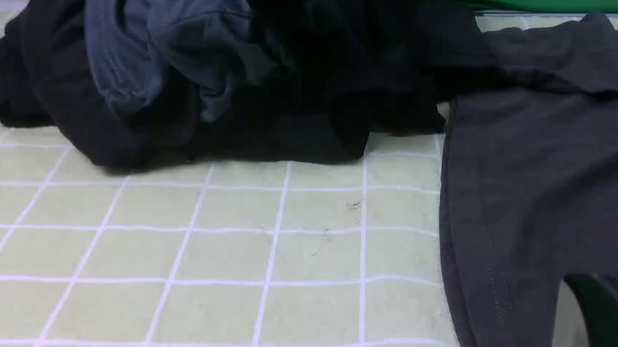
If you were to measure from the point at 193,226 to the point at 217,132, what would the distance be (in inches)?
2.54

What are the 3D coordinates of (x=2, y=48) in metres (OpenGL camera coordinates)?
(-0.208, 0.086, -0.465)

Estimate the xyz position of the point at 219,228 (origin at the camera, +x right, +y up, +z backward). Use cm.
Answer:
(-4.9, -3.0, -36.5)

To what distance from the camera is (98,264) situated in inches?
13.63

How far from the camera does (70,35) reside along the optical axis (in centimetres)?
41.6

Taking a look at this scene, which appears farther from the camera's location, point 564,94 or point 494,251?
point 564,94

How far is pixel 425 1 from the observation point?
49.7 cm

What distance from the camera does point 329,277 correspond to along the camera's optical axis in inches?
12.97

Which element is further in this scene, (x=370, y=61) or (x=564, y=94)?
(x=564, y=94)

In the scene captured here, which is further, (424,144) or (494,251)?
(424,144)

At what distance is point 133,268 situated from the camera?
34.2 centimetres

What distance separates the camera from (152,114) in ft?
1.27

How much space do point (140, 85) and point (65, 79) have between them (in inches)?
2.33

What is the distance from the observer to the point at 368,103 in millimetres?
395

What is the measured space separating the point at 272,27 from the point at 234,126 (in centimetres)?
7.5

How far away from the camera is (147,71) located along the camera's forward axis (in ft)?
1.24

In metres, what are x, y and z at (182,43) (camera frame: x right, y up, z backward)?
(-0.068, 0.071, -0.360)

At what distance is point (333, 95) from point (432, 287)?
0.419 ft

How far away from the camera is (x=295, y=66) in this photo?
0.37 metres

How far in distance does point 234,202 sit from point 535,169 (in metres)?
0.18

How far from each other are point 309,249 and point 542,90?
9.40 inches
